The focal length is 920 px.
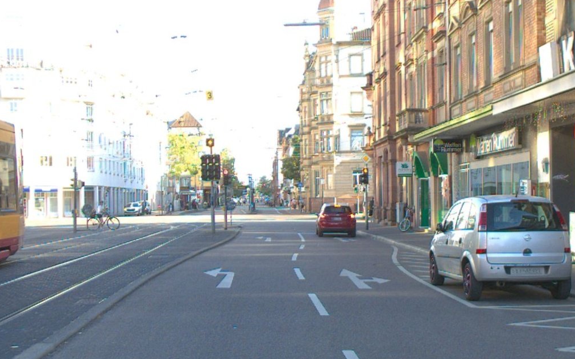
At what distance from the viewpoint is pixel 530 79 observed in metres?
25.6

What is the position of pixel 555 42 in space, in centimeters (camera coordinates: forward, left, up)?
(2080, -609, 296)

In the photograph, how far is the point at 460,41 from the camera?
35043mm

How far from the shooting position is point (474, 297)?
1458 cm

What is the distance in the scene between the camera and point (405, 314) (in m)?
12.4

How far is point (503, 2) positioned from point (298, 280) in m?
14.3

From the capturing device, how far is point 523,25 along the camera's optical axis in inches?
1030

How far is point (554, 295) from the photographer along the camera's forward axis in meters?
14.9

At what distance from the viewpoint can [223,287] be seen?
637 inches

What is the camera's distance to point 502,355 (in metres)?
9.19

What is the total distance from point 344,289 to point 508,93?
1381cm

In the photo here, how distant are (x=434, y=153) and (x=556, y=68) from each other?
18236 mm

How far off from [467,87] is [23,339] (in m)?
26.4

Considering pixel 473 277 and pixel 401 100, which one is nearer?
pixel 473 277

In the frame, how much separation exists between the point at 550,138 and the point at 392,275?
24.5ft

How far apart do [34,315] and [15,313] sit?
0.74 meters

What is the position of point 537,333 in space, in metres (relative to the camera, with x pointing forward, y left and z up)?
(10.74, -2.95, -1.73)

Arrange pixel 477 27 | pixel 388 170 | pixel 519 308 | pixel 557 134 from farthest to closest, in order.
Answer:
pixel 388 170, pixel 477 27, pixel 557 134, pixel 519 308

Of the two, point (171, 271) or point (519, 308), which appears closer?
point (519, 308)

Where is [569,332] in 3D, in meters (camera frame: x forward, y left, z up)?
(10.91, -3.38, -1.75)

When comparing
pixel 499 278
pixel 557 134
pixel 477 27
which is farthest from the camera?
pixel 477 27

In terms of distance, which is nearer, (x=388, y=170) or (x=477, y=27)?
(x=477, y=27)

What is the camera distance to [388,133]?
168ft
